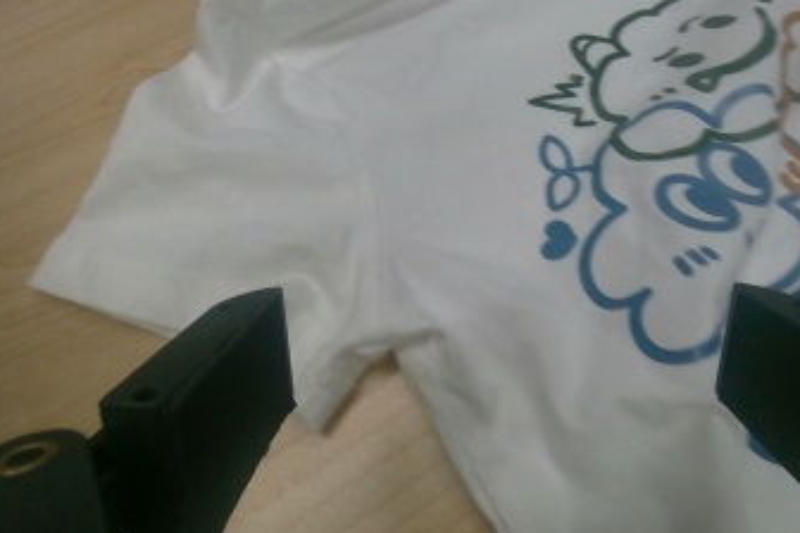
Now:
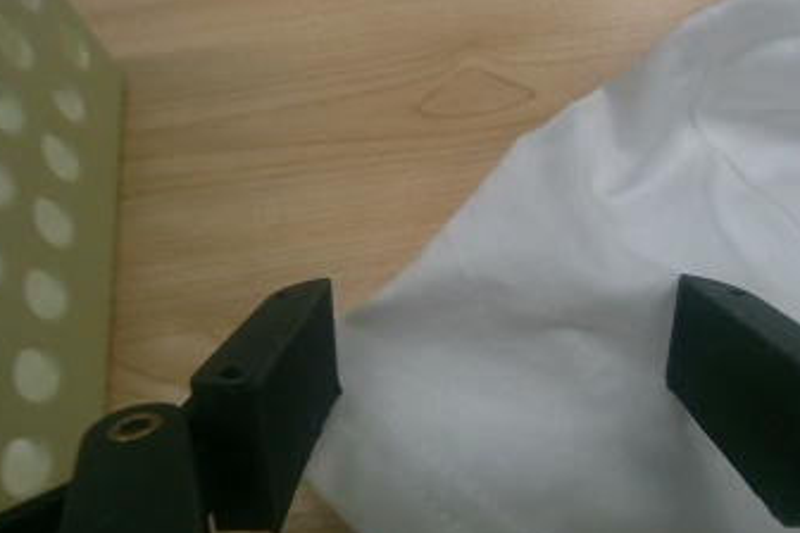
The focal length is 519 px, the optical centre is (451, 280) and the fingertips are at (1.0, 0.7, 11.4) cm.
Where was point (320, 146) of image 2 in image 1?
[44, 144]
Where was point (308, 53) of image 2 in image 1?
[22, 94]
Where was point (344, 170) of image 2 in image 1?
[63, 151]
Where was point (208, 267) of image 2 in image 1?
out of view
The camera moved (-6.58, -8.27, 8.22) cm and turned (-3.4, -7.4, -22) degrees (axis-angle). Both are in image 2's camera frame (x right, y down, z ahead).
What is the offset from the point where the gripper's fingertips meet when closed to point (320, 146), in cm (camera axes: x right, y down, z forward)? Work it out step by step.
Same point in image 1: (44, 144)
Lens distortion: small
Without the rotation = (44, 144) rotated by (3.4, 7.4, 22) degrees = (212, 0)
Parallax in y = 0 - 146 = -146 px
Pixels from centre = 0 - 280 = -280 px
Depth = (focal length · move down - pixels from centre · move ahead) / parallax = (519 · (-8.27) - (-280) · 8.22) / (-146) = (-4292.13 - (-2301.6)) / (-146) = -1990.53 / (-146) = 13.6 cm
Right of the camera = (x - centre x) · depth / focal length = (320 - 451) · 13.6 / 519 = -3.4 cm
Down from the camera = (y - centre y) · depth / focal length = (146 - 280) · 13.6 / 519 = -3.5 cm
Offset = (right, down, depth) - fingertips = (-3.4, -3.5, 13.6) - (1.0, 0.7, 11.4) = (-4.4, -4.2, 2.2) cm
Would closing now pinch that exact spot? no
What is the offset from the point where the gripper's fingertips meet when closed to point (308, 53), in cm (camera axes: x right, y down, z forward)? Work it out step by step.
Same point in image 1: (22, 94)
Lens distortion: small
Without the rotation = (22, 94) rotated by (3.4, 7.4, 22) degrees = (210, -53)
Parallax in y = -53 - 53 = -106 px
Pixels from centre = -53 - 280 = -333 px
Depth = (focal length · move down - pixels from centre · move ahead) / parallax = (519 · (-8.27) - (-333) · 8.22) / (-106) = (-4292.13 - (-2737.26)) / (-106) = -1554.87 / (-106) = 14.7 cm
Right of the camera = (x - centre x) · depth / focal length = (308 - 451) · 14.7 / 519 = -4.1 cm
Down from the camera = (y - centre y) · depth / focal length = (53 - 280) · 14.7 / 519 = -6.4 cm
Offset = (right, down, depth) - fingertips = (-4.1, -6.4, 14.7) - (1.0, 0.7, 11.4) = (-5.1, -7.1, 3.3) cm
Would closing now pinch that exact spot? no
